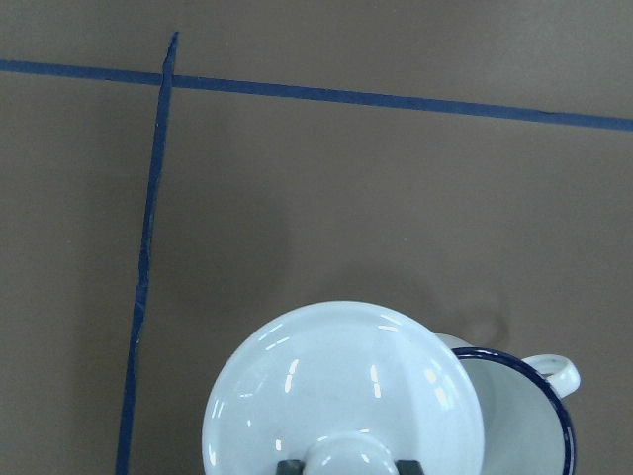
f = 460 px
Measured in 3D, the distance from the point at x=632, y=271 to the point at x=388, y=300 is 188mm.
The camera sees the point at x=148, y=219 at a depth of 361mm.
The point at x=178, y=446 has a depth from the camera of 353mm.
